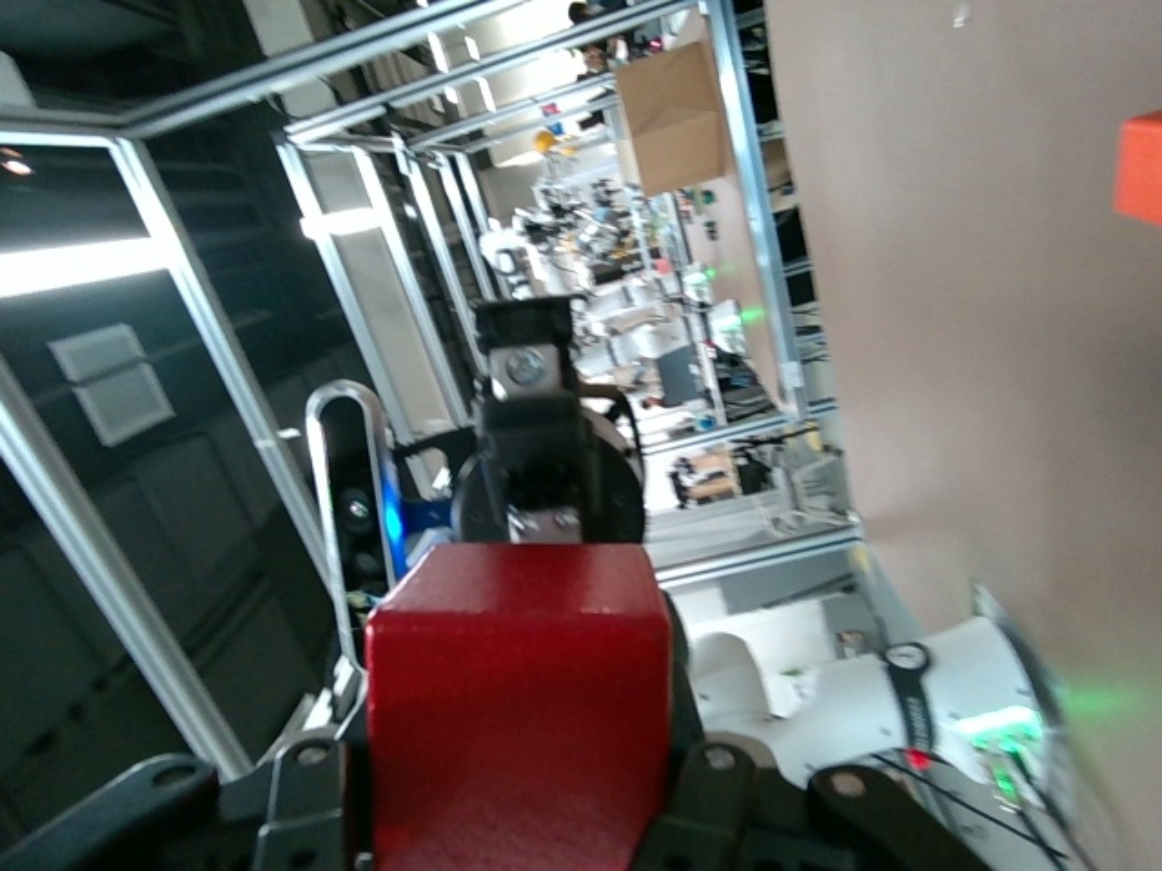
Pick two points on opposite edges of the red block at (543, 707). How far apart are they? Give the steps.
Actual size ≈ 4.9 cm
Edge pixels: (369, 707), (669, 707)
Size in the image = 669 − 369 = 300 px
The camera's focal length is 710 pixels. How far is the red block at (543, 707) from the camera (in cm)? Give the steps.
Distance = focal length × actual size / size in the image = 710 × 4.9 / 300 = 11.6 cm
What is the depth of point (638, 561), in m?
0.15
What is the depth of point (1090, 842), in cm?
74.9
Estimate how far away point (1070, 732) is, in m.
0.72
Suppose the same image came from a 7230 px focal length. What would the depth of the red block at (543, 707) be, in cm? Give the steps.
Distance = focal length × actual size / size in the image = 7230 × 4.9 / 300 = 118.1 cm
